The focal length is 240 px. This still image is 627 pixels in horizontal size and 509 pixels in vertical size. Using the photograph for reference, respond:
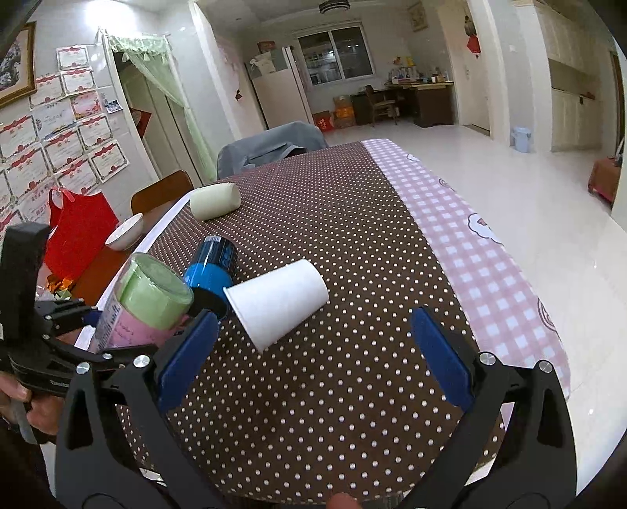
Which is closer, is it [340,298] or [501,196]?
[340,298]

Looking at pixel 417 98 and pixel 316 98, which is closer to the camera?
pixel 417 98

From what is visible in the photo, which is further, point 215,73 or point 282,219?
point 215,73

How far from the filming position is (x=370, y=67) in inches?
149.96

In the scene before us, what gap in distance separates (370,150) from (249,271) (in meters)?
0.474

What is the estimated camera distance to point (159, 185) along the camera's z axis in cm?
98.8

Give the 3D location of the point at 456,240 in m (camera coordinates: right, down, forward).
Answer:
(0.179, -0.003, 0.268)

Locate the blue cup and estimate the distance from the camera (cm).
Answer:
(213,269), 26.7 cm

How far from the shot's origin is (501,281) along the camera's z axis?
19.9 centimetres

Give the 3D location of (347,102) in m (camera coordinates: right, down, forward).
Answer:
(0.632, -2.743, 4.155)

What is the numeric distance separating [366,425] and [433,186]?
1.240 feet

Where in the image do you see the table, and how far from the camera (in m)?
(353, 411), 0.153 m

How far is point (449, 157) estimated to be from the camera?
83.08 inches

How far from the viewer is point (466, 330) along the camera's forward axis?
17.3 cm

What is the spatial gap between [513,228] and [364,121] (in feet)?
12.007

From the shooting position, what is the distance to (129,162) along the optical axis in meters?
1.154

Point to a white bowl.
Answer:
(125, 231)

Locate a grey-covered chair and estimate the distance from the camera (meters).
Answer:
(270, 147), 0.966 meters

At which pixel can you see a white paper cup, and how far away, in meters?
(278, 300), 0.205 meters

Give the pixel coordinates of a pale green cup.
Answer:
(214,200)

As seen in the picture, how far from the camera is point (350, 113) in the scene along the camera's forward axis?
4.149 metres

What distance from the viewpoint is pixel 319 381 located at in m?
0.183

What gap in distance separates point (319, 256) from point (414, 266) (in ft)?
0.405
